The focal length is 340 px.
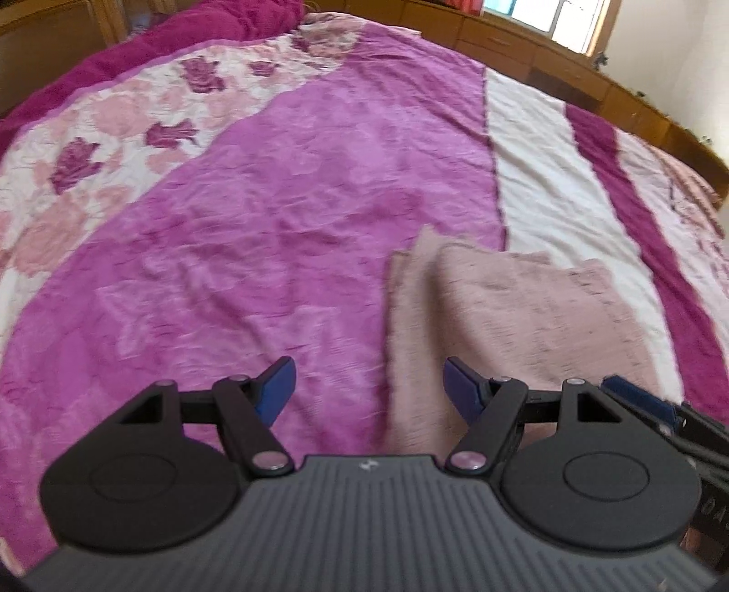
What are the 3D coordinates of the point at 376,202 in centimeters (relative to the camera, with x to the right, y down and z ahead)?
(0.7, -8.3, 35.9)

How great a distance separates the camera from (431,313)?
0.266 m

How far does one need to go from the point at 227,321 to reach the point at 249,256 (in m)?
0.071

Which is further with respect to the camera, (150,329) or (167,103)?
(167,103)

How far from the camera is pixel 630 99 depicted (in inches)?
63.91

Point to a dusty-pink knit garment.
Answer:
(515,314)

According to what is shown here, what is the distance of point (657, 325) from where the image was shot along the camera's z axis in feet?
1.115

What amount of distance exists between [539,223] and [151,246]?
477 millimetres

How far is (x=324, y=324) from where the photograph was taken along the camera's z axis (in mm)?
250

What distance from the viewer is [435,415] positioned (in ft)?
0.662

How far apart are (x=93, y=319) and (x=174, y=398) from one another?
20.4 centimetres

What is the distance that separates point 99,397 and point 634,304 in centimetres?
58.6

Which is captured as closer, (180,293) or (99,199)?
(180,293)

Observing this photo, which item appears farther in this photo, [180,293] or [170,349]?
[180,293]

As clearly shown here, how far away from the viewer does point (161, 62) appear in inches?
18.10

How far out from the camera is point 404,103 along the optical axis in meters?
0.656

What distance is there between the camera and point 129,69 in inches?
15.94

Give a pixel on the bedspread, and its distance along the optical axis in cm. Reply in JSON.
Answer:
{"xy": [283, 219], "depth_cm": 32.6}

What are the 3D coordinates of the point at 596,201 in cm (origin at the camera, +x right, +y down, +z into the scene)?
(44.8, -15.6, 54.8)
